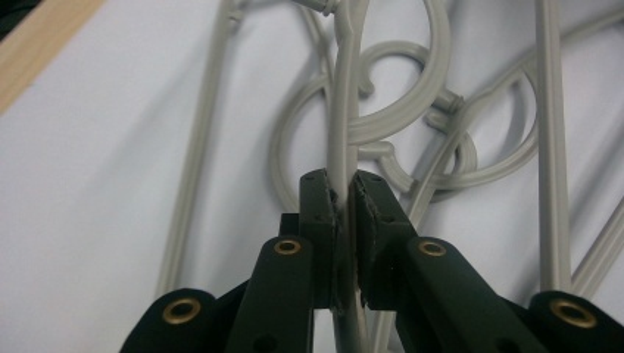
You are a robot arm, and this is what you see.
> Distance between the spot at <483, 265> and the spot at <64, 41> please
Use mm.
Close to 404 mm.
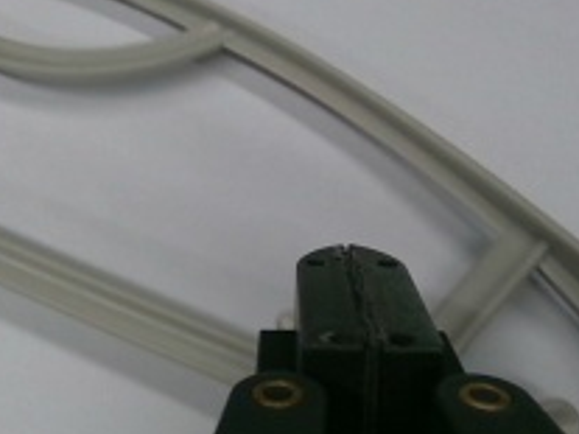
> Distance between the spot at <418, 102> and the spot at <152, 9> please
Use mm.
Close to 85 mm.
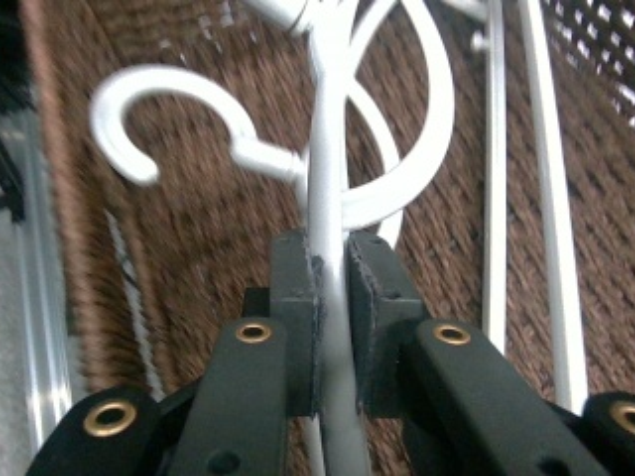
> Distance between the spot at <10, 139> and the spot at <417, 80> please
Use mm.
Close to 1262 mm.
